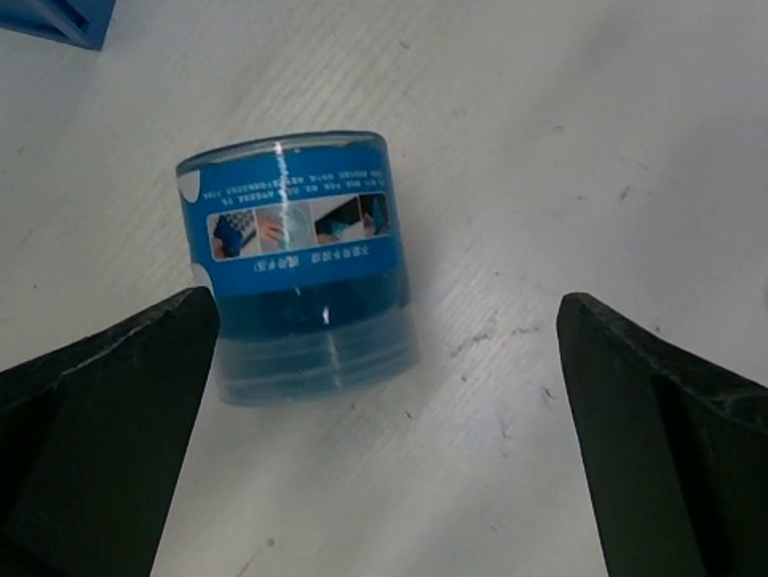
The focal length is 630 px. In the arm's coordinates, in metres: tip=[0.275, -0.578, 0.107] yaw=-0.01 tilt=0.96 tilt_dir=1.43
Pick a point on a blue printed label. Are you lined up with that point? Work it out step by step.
Blue printed label: pixel (307, 216)
Going straight down, the gripper lands at: (372, 301)
Error right in the picture ≈ -0.018 m
Error up in the picture ≈ 0.022 m
Picture right, in the arm's axes = (cos(yaw), sin(yaw)) = (cos(-0.01), sin(-0.01)) = (1.000, -0.010)
Picture up, in the arm's axes = (-sin(yaw), cos(yaw)) = (0.010, 1.000)
Move = error right × picture right + error up × picture up = -0.018 × (1.000, -0.010) + 0.022 × (0.010, 1.000) = (-0.018, 0.022) m
Target = tip + move = (0.275, -0.578) + (-0.018, 0.022) = (0.257, -0.556) m
Distance to move = √((-0.018)² + 0.022²) = 0.028 m
Lined up (within 0.02 m)? 0.028 ≥ 0.02, so no
